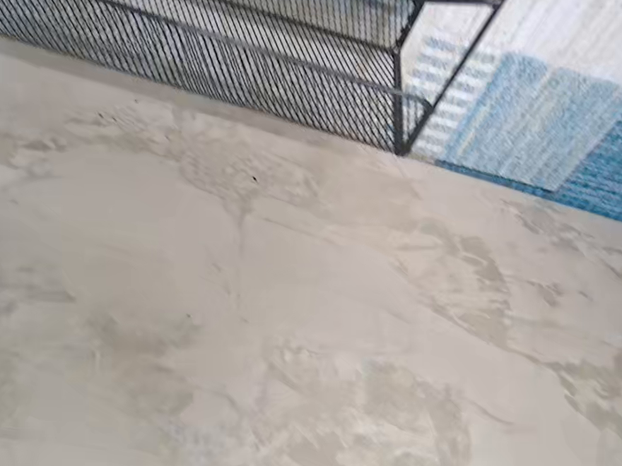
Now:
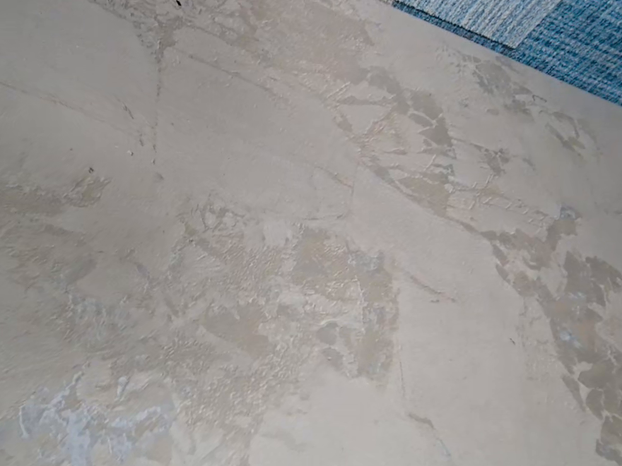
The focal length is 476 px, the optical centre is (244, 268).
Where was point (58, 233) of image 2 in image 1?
[163, 371]
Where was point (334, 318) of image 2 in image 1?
[408, 448]
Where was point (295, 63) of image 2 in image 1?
[354, 219]
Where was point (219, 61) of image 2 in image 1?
[290, 222]
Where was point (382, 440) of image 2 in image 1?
out of view
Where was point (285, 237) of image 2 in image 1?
[356, 371]
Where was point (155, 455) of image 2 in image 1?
out of view
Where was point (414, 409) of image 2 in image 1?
out of view
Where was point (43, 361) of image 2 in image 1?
out of view
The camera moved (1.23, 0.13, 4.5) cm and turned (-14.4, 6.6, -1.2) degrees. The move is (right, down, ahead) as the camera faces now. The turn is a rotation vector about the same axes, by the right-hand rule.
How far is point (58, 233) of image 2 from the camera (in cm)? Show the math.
Match in image 1: (163, 371)
Lens distortion: small, but non-square pixels can throw off triangulation
Depth ≈ 24.6 cm
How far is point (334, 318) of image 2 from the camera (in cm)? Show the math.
Match in image 1: (408, 448)
Lens distortion: small, but non-square pixels can throw off triangulation
Depth ≈ 28.0 cm
